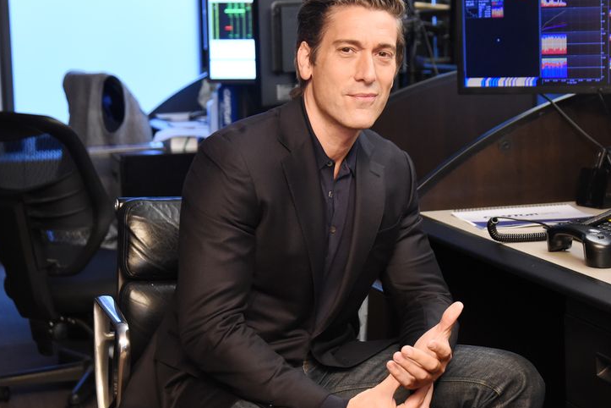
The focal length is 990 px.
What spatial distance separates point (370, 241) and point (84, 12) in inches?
199

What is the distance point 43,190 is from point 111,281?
1.16 ft

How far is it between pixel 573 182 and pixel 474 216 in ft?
1.13

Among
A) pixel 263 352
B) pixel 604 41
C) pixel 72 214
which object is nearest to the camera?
pixel 263 352

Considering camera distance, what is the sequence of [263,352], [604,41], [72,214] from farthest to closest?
[72,214] > [604,41] > [263,352]

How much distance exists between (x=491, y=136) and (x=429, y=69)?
1451 millimetres

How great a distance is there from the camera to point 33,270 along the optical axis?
3.11 meters

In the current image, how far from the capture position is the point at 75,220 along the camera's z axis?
317 centimetres

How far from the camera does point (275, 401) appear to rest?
1.66 metres

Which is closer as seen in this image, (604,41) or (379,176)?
(379,176)

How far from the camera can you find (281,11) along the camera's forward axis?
345cm

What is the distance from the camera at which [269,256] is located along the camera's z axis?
5.84 feet

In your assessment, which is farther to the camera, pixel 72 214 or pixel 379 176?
pixel 72 214

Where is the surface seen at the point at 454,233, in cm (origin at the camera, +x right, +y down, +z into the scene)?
(34, 7, 223)

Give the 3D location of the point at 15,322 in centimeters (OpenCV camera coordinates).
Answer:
(-126, 52, 439)

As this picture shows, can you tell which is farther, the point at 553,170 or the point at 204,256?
the point at 553,170

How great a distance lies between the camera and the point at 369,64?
1.80 m

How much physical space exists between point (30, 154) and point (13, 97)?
11.1ft

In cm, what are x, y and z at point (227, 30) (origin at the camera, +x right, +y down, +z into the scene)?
(-33, -73, 420)

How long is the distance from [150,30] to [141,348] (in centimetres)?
491

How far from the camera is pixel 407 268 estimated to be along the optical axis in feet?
6.43

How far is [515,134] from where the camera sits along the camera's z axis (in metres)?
2.53

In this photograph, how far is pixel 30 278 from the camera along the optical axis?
3.12 metres
